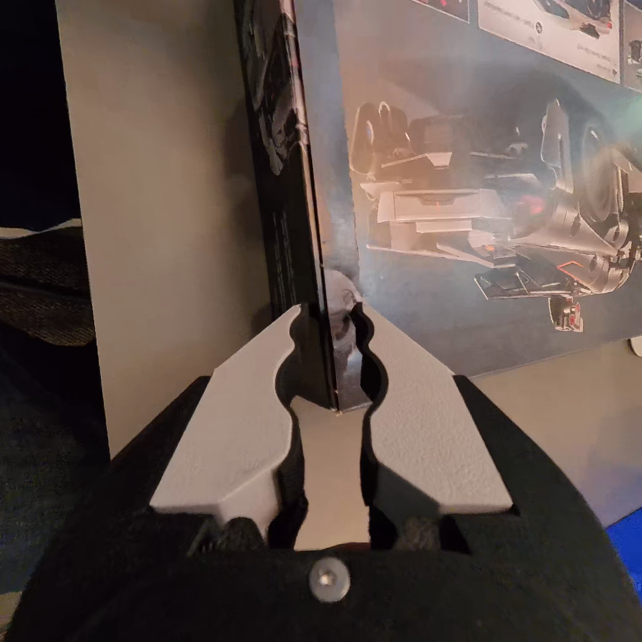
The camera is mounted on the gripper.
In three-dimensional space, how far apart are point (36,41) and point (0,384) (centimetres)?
21.9
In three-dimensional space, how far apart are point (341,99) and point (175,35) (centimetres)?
10.6
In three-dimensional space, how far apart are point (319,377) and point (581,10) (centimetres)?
30.5
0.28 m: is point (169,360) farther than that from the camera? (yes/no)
No
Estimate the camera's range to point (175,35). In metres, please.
0.195
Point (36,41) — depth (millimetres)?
240
